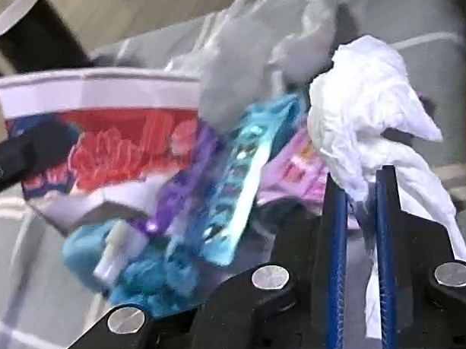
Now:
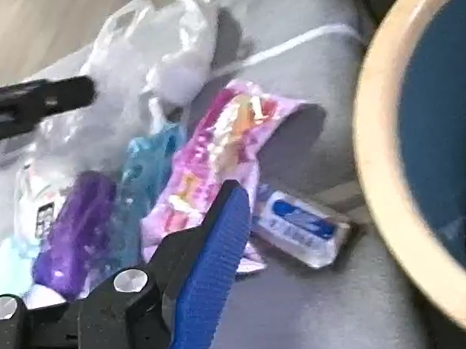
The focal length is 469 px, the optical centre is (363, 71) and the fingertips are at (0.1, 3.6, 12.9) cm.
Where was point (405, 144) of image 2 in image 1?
out of view
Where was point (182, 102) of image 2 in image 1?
[300, 78]
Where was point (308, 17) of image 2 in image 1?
[424, 22]
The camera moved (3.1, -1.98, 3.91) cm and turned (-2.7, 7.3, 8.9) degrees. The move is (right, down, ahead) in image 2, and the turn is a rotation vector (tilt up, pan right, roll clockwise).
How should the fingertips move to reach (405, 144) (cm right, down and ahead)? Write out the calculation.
In image 1: out of view, so can't triangulate
Depth ≈ 21.6 cm
Right of the camera = (x - centre x) × depth / focal length = (405 - 363) × 21.6 / 469 = 1.9 cm
Down from the camera = (y - centre y) × depth / focal length = (144 - 71) × 21.6 / 469 = 3.4 cm
Offset = (right, down, depth) - fingertips = (1.9, 3.4, 21.6) - (0.1, 3.6, 12.9) = (1.8, -0.2, 8.7) cm
Between the fingers? no
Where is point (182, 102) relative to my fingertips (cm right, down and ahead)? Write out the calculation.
In image 1: (300, 78)
Lens distortion: too large to triangulate
Depth ≈ 29.3 cm
Right of the camera ≈ -11.9 cm
Down from the camera ≈ 2.1 cm
Offset = (right, down, depth) - fingertips = (-11.9, 2.1, 29.3) - (0.1, 3.6, 12.9) = (-12.0, -1.5, 16.4) cm
Between the fingers? no
